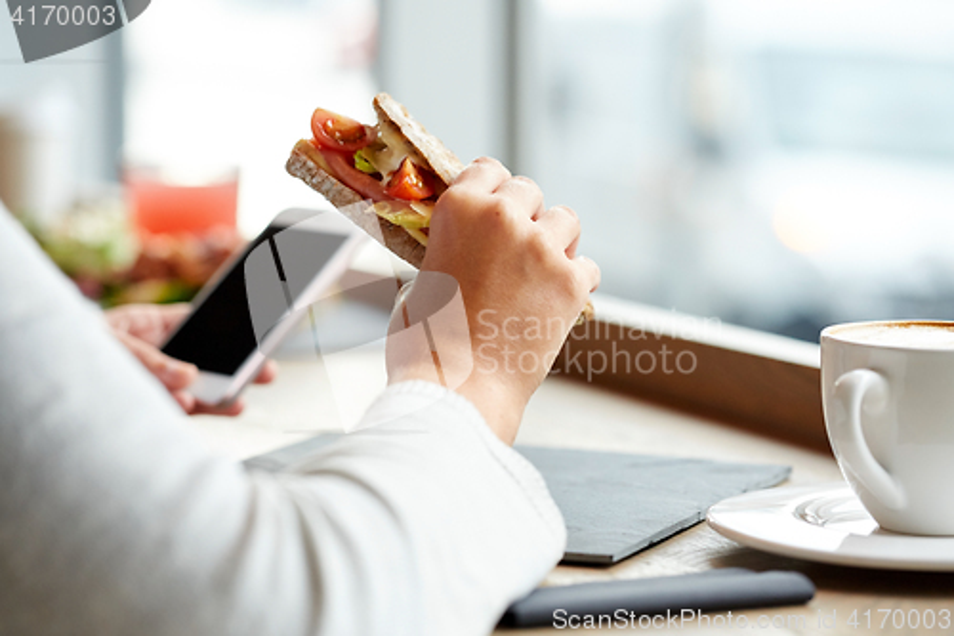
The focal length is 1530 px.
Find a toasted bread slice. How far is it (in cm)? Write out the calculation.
Position in the image: (353, 201)
Edges: (304, 140), (594, 316)
Span in the image = √((594 − 304)² + (316 − 140)²) = 339 px
True span ≈ 14.0 cm
Depth = focal length × true span ÷ span in the image = 1530 × 14.0 ÷ 339 = 63.2 cm
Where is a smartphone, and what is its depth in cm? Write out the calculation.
Position in the image: (260, 298)
Edges: (189, 390), (338, 214)
Span in the image = √((338 − 189)² + (390 − 214)²) = 231 px
True span ≈ 11.1 cm
Depth = focal length × true span ÷ span in the image = 1530 × 11.1 ÷ 231 = 73.5 cm
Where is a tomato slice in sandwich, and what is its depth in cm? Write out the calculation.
Position in the image: (353, 176)
Edges: (319, 149), (384, 199)
Span in the image = √((384 − 319)² + (199 − 149)²) = 82 px
True span ≈ 3.4 cm
Depth = focal length × true span ÷ span in the image = 1530 × 3.4 ÷ 82 = 63.4 cm
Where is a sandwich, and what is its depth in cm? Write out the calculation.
Position in the image: (382, 174)
Edges: (313, 125), (592, 316)
Span in the image = √((592 − 313)² + (316 − 125)²) = 338 px
True span ≈ 13.9 cm
Depth = focal length × true span ÷ span in the image = 1530 × 13.9 ÷ 338 = 62.9 cm
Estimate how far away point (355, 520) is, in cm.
44.8
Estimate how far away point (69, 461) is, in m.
0.41
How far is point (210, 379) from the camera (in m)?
0.78
